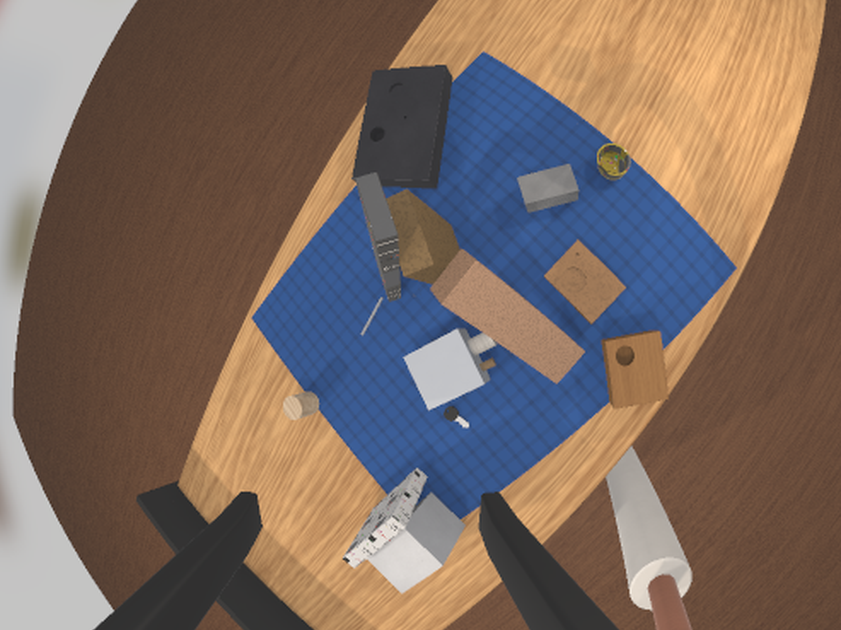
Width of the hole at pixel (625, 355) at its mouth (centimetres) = 2.2 centimetres
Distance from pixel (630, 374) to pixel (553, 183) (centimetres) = 22.9 centimetres
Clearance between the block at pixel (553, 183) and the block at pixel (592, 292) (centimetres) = 5.1 centimetres
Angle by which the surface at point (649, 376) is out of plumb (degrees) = 90 deg
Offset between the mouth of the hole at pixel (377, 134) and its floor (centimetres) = 1.8 centimetres
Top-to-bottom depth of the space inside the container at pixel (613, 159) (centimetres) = 2.0 centimetres
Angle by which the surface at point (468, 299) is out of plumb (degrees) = 46 deg
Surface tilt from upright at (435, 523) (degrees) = 0 deg
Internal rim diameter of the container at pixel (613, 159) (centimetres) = 3.8 centimetres
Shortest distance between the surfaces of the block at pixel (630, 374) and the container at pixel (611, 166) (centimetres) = 18.3 centimetres
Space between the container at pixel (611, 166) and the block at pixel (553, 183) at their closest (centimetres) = 3.6 centimetres
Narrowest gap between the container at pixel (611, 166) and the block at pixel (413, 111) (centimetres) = 20.2 centimetres
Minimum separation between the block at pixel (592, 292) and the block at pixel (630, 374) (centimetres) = 2.3 centimetres
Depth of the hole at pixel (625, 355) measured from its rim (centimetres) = 1.8 centimetres
